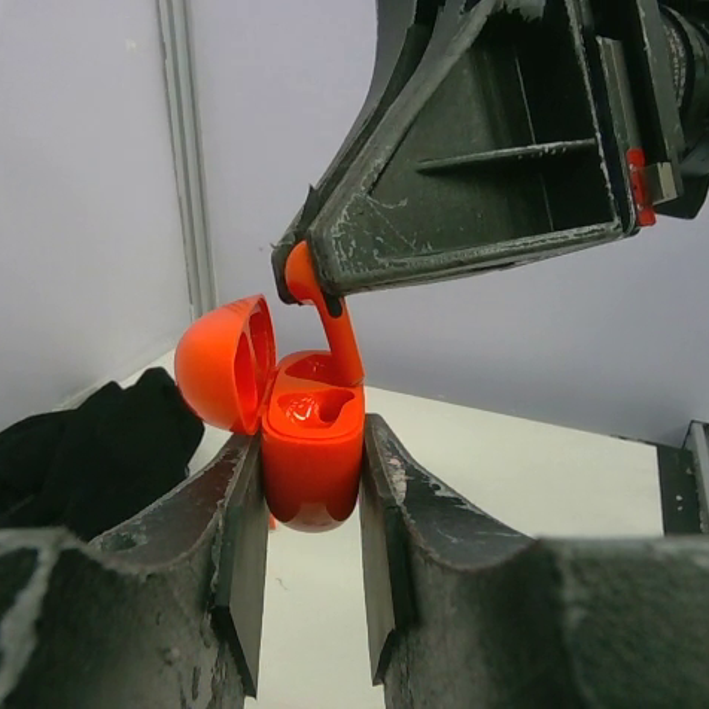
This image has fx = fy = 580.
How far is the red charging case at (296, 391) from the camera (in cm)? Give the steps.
Real span ~ 4.5 cm
Edges: (231, 303), (359, 475)
Span in pixels = sqrt((359 - 231)**2 + (475 - 303)**2) = 214 px
Distance = focal length * real span / span in pixels = 580 * 4.5 / 214 = 12.2 cm
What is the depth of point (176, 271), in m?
0.932
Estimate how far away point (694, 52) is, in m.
0.177
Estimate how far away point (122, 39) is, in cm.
75.1
